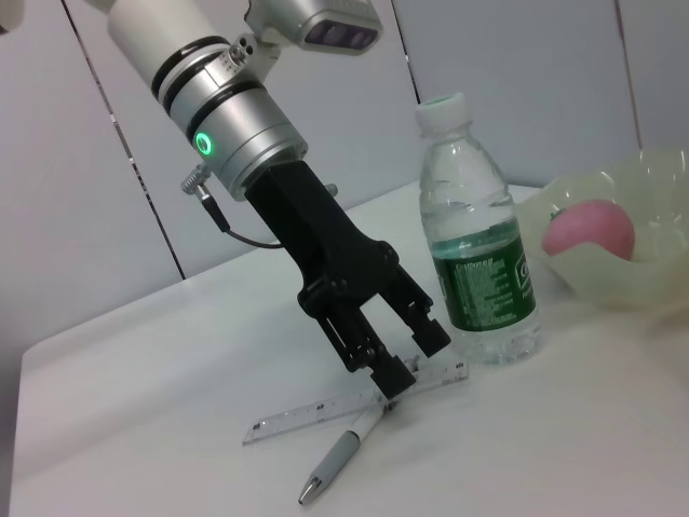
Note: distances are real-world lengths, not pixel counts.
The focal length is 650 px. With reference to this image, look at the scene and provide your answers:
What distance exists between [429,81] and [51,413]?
2.033 ft

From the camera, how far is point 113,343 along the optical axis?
27.87 inches

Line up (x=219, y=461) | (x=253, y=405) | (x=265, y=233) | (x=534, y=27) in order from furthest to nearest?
(x=265, y=233) > (x=534, y=27) > (x=253, y=405) > (x=219, y=461)

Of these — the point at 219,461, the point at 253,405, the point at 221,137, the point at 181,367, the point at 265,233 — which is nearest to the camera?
the point at 221,137

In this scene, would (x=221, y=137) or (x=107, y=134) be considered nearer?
(x=221, y=137)

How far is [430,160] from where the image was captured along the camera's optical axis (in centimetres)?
41.2

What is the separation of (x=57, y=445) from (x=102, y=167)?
382 millimetres

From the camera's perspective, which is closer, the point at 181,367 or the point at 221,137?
the point at 221,137

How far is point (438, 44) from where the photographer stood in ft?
2.762

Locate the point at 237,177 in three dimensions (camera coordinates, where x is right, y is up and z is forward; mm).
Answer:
(-61, 46, 371)

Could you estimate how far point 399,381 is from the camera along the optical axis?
371 millimetres

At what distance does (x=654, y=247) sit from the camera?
52.3 centimetres

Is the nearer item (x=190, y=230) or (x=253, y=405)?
(x=253, y=405)

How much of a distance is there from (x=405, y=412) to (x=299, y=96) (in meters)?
0.565

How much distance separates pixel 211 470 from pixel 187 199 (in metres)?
0.489

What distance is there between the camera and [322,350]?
0.540m

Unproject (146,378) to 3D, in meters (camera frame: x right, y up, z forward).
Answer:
(-0.179, -0.108, 0.597)

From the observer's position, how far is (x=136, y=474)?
44.9 cm

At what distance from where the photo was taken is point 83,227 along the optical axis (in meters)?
0.804

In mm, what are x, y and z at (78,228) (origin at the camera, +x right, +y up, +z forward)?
(-322, 37, 802)

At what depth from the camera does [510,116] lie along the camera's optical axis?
2.525 feet

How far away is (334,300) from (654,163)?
0.358 metres

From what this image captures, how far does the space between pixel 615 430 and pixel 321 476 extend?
0.160 metres
